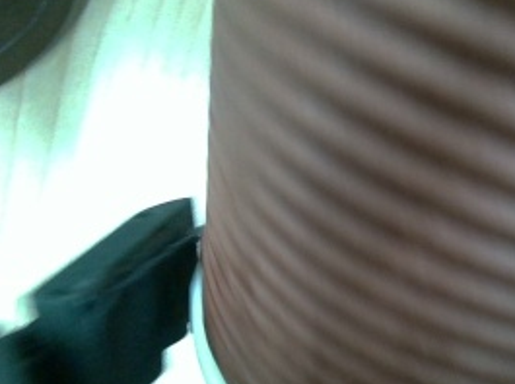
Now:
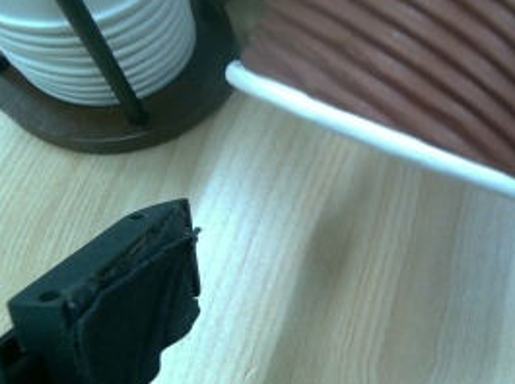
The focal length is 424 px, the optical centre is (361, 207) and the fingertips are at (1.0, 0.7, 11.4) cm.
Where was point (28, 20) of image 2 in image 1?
out of view
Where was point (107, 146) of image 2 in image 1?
out of view
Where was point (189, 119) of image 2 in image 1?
[30, 42]
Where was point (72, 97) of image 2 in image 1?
out of view
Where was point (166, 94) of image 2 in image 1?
out of view
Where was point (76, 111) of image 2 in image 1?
out of view
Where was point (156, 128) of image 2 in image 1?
out of view
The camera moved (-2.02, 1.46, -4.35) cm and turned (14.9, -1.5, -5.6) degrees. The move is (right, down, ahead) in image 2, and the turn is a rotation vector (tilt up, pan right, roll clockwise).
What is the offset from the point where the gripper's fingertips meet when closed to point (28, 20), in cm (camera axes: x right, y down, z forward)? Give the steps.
In image 1: out of view, so can't triangulate
Depth ≈ 13.6 cm
Right of the camera ≈ -10.8 cm
Down from the camera ≈ -6.1 cm
From the fingertips = (right, down, depth) − fingertips = (-10.8, -6.1, 13.6) − (1.0, 0.7, 11.4) = (-11.8, -6.8, 2.2) cm
Between the fingers? no
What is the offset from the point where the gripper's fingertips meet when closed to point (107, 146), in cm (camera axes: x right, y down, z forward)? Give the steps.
In image 1: out of view, so can't triangulate
Depth ≈ 17.8 cm
Right of the camera = (x − centre x) × depth / focal length = (107 − 361) × 17.8 / 424 = -10.7 cm
Down from the camera = (y − centre y) × depth / focal length = (146 − 207) × 17.8 / 424 = -2.6 cm
From the fingertips = (right, down, depth) − fingertips = (-10.7, -2.6, 17.8) − (1.0, 0.7, 11.4) = (-11.7, -3.3, 6.4) cm
Between the fingers? no
